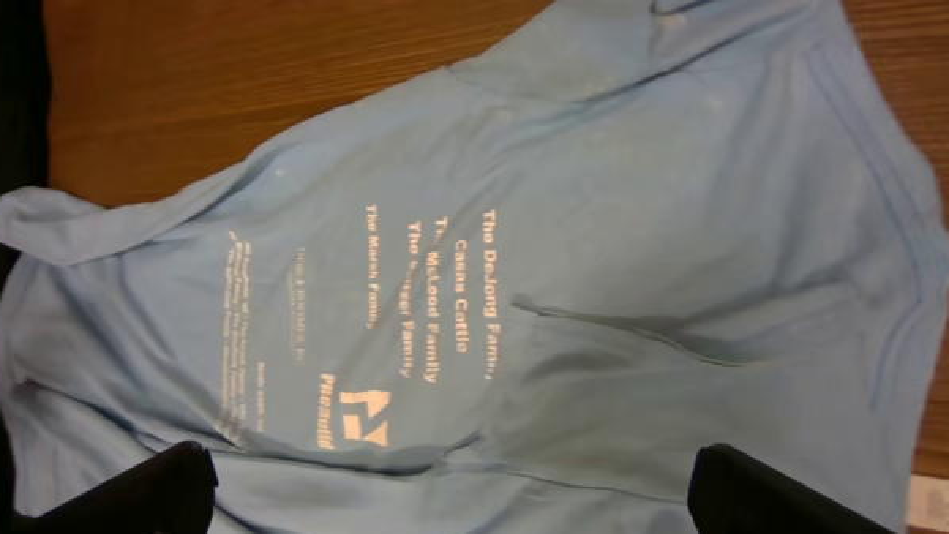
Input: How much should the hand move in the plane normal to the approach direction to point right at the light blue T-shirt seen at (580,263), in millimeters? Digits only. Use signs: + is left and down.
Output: -78, 50
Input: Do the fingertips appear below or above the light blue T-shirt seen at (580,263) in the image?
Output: below
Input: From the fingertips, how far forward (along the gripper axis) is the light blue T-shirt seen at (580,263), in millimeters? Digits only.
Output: 224
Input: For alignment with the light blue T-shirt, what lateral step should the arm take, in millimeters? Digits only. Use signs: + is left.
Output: -78
